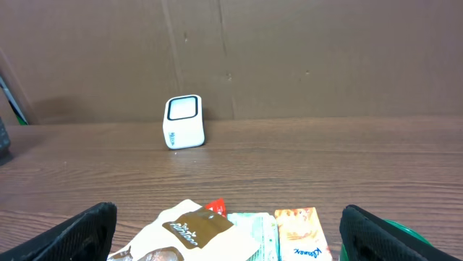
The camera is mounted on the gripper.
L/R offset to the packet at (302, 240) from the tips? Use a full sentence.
Measured sideways from the fingers, the position of the packet at (302, 240) is 8.0 centimetres to the right.
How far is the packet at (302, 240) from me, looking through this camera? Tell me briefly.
The depth of the packet at (302, 240) is 25.8 centimetres.
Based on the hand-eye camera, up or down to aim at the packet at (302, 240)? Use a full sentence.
Seen from the hand camera, aiming at the packet at (302, 240) calls for a shift down.
